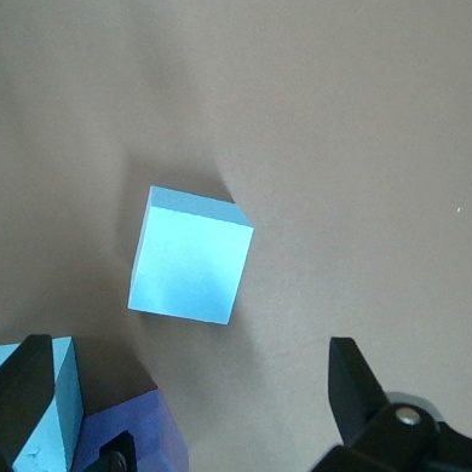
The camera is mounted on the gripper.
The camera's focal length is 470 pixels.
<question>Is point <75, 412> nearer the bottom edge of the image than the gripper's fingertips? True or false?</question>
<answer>True.</answer>
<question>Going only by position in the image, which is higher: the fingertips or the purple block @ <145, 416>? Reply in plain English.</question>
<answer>The fingertips are higher in the image.</answer>
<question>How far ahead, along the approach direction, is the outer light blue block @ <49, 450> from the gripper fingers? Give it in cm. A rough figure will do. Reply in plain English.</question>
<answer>The along-axis distance from the fingertips to the outer light blue block @ <49, 450> works out to 10 centimetres.</answer>
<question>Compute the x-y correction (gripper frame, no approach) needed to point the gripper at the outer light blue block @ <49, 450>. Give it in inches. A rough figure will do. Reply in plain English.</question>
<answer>The alignment correction needed for the outer light blue block @ <49, 450> in the gripper's frame is 4 inches left and 4 inches down.</answer>
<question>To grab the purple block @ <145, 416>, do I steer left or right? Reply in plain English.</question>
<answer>To line up with the purple block @ <145, 416>, the gripper must shift left.</answer>
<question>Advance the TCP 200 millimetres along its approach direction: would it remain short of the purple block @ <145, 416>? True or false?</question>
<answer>False.</answer>
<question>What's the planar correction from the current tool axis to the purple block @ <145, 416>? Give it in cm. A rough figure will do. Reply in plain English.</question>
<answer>The sideways and vertical offset from the gripper's axis to the purple block @ <145, 416> is 4 centimetres left and 10 centimetres down.</answer>
